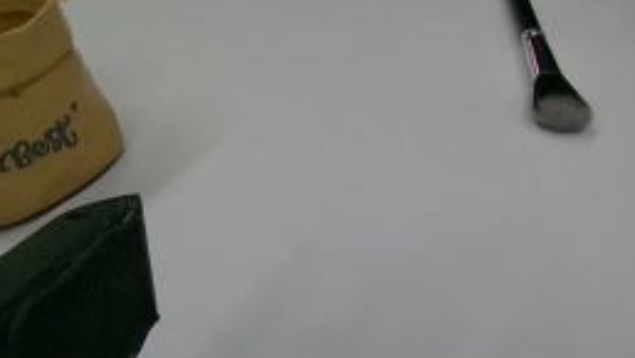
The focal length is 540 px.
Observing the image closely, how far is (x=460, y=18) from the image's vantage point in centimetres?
33.0

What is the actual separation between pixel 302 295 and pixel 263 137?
97 mm

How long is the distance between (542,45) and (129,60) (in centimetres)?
23.7

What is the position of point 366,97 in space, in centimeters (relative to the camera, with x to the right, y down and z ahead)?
(2.6, -4.2, 28.2)

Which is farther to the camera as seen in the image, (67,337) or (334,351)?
(334,351)

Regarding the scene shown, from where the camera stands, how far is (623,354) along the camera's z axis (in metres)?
0.16

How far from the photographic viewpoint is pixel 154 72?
1.059 ft

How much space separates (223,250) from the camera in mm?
218

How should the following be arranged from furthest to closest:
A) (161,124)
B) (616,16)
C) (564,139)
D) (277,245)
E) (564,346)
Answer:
(616,16)
(161,124)
(564,139)
(277,245)
(564,346)

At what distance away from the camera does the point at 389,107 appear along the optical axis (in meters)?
0.27

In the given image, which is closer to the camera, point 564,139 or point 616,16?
point 564,139

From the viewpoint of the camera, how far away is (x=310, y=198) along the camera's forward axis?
233 mm

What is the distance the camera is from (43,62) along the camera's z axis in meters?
0.22

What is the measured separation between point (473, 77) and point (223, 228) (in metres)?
0.15

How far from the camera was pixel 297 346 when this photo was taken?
182 millimetres

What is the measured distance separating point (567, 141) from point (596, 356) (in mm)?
109

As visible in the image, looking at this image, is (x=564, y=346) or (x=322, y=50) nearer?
(x=564, y=346)

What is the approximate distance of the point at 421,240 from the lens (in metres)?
0.21

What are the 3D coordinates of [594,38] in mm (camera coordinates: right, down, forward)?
(160, -82, 299)

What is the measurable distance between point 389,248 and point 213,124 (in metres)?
0.12

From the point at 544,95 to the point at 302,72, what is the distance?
0.13 meters

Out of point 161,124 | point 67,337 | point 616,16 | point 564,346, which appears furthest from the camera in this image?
point 616,16

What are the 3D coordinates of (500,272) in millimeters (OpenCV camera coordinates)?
(68, 35, 192)
